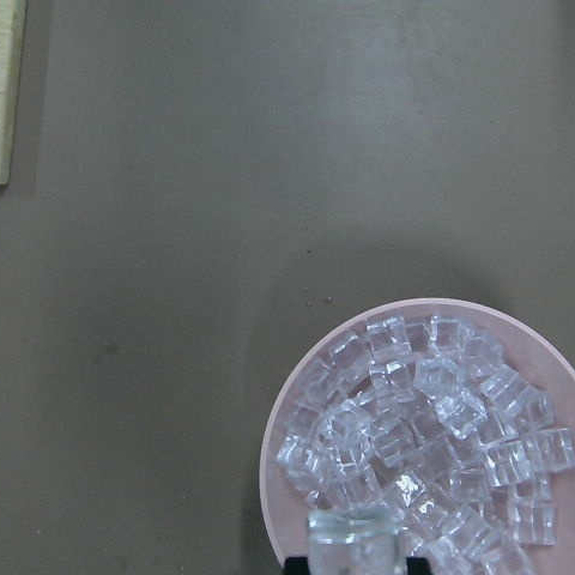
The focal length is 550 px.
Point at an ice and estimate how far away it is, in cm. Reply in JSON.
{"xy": [549, 446], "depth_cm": 34.1}
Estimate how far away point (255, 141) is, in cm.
42.1
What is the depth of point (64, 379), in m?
0.404
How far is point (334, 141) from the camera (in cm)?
42.2
